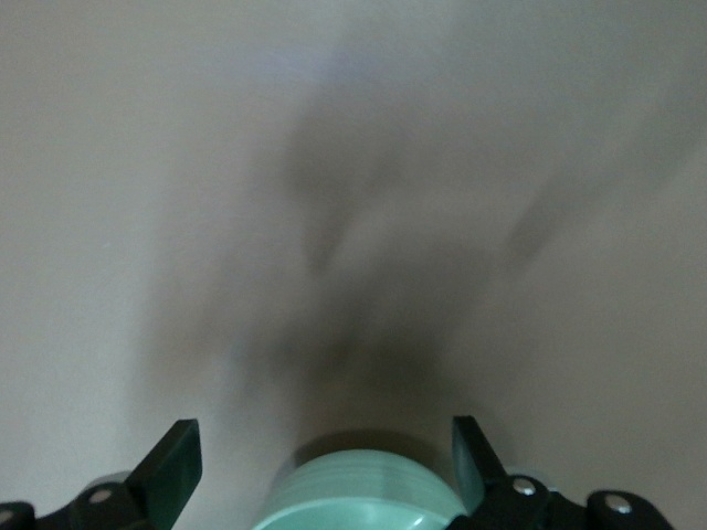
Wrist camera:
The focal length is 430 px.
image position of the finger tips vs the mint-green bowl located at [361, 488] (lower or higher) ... Higher.
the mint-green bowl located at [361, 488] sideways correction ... 0.014 metres to the right.
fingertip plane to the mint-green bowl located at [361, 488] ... 0.030 metres.
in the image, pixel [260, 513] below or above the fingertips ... Below.
